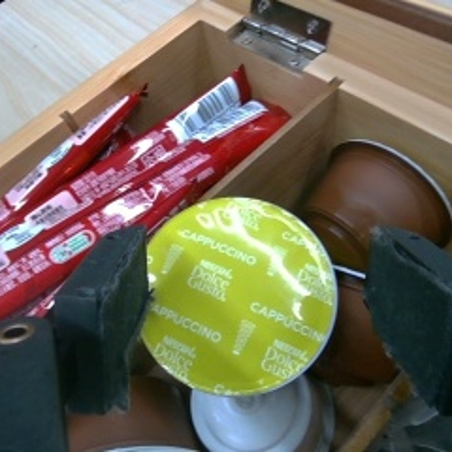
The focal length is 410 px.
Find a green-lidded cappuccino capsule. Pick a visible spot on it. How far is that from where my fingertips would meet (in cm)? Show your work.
Where the fingertips would meet: pixel (253, 249), depth ≈ 11.2 cm
Green-lidded cappuccino capsule: pixel (247, 292), depth ≈ 10.6 cm
Ahead = object depth - fingertip depth = 10.6 - 11.2 = -0.6 cm
Right of the fingertips ≈ -0.2 cm
Down from the fingertips ≈ 1.1 cm
Distance = √(ahead² + right² + down²) = √((-0.6)² + (-0.2)² + 1.1²) = 1.3 cm
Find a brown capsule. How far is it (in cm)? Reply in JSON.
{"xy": [379, 198], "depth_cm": 13.4}
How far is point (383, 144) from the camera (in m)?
0.134
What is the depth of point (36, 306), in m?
0.112
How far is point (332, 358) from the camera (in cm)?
12.1
